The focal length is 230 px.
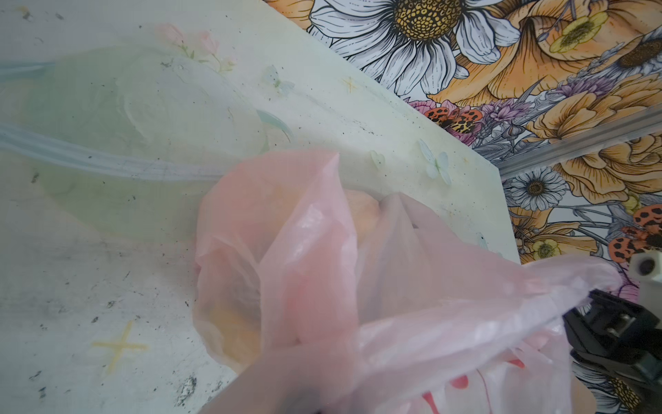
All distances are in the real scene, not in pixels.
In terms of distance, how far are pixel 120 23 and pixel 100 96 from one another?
0.086m

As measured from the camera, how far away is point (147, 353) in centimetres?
17.6

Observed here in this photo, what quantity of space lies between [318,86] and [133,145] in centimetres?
26.0

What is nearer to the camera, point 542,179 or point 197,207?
point 197,207

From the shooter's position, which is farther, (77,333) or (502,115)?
(502,115)

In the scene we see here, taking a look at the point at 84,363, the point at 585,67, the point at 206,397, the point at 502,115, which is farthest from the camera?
the point at 502,115

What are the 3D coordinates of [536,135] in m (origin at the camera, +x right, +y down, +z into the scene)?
(0.566, -0.162, 0.615)

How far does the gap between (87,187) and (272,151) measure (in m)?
0.168

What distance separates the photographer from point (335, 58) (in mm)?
414

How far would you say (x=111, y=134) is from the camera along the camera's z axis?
0.203 metres

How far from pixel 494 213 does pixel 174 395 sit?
708mm

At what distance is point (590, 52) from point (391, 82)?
340 millimetres

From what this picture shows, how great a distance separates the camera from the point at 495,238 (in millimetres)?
563

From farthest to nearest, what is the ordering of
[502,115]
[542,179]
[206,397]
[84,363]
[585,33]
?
[542,179]
[502,115]
[585,33]
[206,397]
[84,363]

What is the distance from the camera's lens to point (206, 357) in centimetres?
19.3

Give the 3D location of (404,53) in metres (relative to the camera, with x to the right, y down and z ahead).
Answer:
(0.148, -0.250, 0.422)

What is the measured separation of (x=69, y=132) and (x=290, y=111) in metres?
0.219

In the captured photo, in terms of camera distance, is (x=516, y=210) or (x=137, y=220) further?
(x=516, y=210)

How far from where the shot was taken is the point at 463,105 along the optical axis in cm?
52.9

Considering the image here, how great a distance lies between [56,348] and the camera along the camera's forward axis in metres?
0.153

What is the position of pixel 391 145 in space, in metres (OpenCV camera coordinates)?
(0.125, -0.096, 0.431)

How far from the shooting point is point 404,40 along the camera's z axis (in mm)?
402

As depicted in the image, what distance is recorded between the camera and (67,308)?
0.527ft
